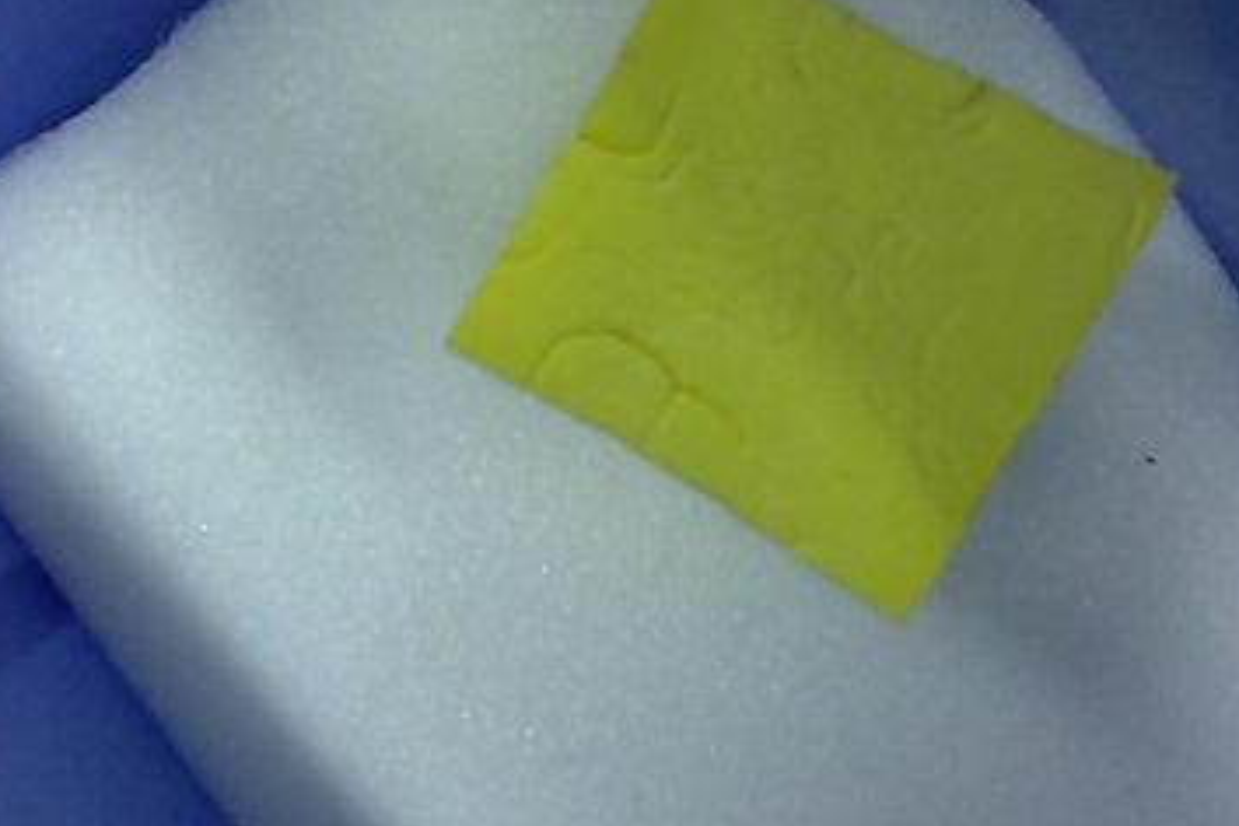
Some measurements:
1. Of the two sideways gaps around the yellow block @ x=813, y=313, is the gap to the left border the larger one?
yes
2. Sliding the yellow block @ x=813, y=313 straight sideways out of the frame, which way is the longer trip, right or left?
left
